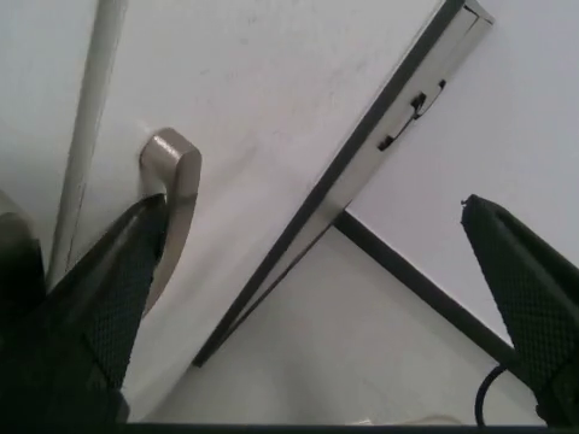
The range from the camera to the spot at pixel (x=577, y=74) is 38.9 inches.
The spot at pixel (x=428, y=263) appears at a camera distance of 49.7 inches.
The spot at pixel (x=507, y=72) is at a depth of 41.1 inches.
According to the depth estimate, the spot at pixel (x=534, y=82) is 40.5 inches from the camera.
